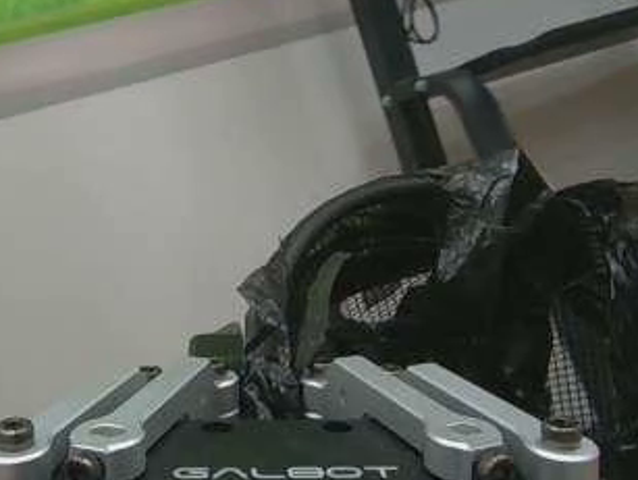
Is pixel (171,36) nearer than 41 centimeters to the camera or not? Yes or no?
No
Which is at less depth: pixel (535,3) or pixel (50,188)?
The nearer one is pixel (50,188).
Looking at this photo, what's the depth of pixel (71,312)?
94.3 centimeters from the camera.
How far apart are pixel (115,202) and pixel (50,188) in real space, point to point?
My estimate is 7.8 centimeters.
How far off is pixel (115,202) from whoever took this picture?
It's 96.7 centimeters away.
Under 200 centimeters from the camera, pixel (358,61)? Yes or no?
Yes
